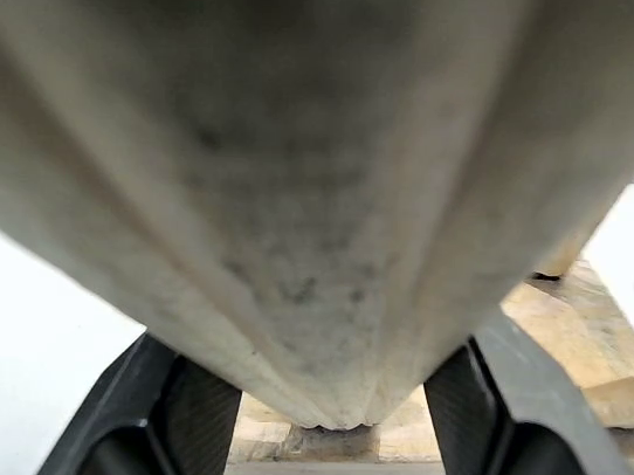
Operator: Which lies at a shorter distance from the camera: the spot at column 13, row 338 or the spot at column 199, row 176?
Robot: The spot at column 199, row 176 is closest.
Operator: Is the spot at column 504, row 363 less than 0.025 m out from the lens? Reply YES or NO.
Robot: NO
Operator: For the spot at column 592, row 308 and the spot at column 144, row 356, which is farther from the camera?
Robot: Probably the spot at column 592, row 308.
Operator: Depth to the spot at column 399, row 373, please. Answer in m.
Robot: 0.071 m, roughly.
